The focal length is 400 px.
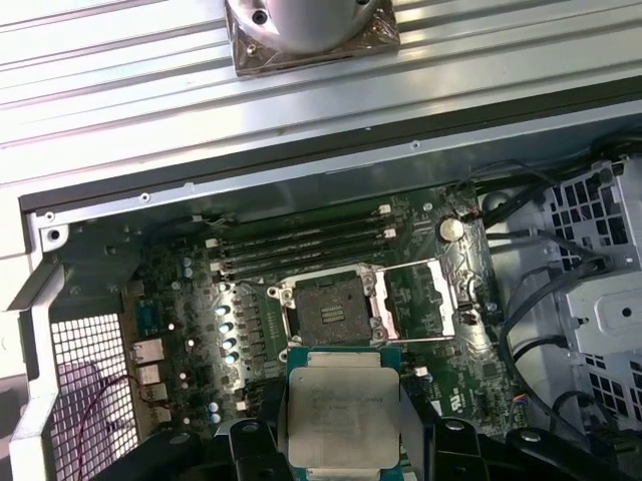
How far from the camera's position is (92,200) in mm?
200

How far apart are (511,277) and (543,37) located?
22.9 centimetres

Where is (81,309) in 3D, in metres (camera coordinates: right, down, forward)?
(-0.158, 0.043, 0.263)

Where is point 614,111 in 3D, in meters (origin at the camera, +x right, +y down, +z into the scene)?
(0.148, -0.067, 0.197)

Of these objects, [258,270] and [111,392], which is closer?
[111,392]

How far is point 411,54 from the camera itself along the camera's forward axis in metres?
0.379

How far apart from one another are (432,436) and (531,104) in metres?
0.169

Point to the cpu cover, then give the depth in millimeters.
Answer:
(426,298), 339 millimeters

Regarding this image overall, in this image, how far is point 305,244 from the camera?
343mm

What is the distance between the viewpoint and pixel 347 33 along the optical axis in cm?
36.0

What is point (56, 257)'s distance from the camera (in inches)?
8.28

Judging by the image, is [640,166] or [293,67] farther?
[293,67]

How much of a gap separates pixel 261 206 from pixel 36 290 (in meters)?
0.161

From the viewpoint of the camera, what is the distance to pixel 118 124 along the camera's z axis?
0.382 meters

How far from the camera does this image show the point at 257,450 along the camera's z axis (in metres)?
0.100

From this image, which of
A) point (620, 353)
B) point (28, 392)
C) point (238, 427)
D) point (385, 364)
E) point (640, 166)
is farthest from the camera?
point (620, 353)

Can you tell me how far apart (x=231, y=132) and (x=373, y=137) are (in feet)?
0.718

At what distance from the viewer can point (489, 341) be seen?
0.335m
